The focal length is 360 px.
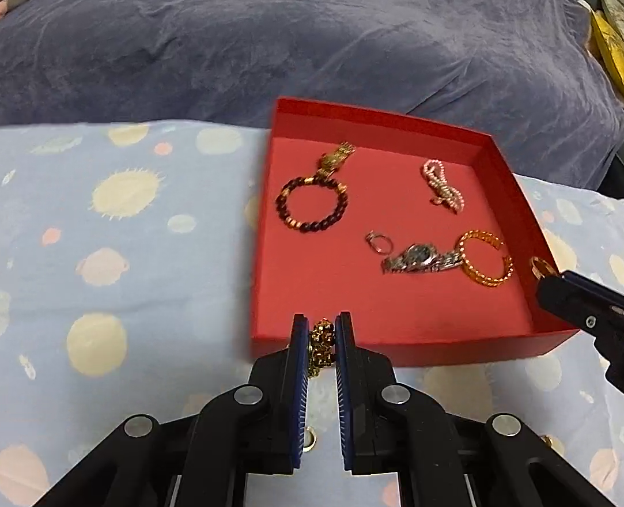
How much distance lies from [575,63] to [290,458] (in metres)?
1.376

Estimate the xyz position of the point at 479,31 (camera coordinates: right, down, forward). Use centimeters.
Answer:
(47.3, -62.8, 78.9)

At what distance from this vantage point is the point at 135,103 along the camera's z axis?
27.30 inches

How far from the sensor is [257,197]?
303mm

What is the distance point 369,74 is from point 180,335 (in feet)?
2.230

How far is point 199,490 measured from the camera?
0.156 feet

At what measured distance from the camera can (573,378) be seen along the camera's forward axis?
246 mm

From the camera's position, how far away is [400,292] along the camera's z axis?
271mm

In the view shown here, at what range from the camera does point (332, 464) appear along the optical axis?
190mm

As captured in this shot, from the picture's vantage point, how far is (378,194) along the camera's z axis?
33.0cm

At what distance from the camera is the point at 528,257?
0.282 m

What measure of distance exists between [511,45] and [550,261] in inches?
34.93

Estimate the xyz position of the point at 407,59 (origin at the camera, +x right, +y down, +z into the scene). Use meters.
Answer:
(0.206, -0.423, 0.680)

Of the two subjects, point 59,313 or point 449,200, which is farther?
point 449,200

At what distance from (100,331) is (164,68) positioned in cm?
65.1

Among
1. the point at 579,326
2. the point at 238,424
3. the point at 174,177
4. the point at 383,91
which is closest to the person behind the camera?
the point at 238,424

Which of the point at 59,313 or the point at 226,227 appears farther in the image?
the point at 226,227

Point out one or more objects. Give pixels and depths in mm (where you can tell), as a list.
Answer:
- gold hoop earring [310, 440]
- gold chain [321, 351]
- small silver ring [379, 243]
- dark bead bracelet [312, 208]
- silver watch [421, 257]: 275 mm
- gold bangle [484, 257]
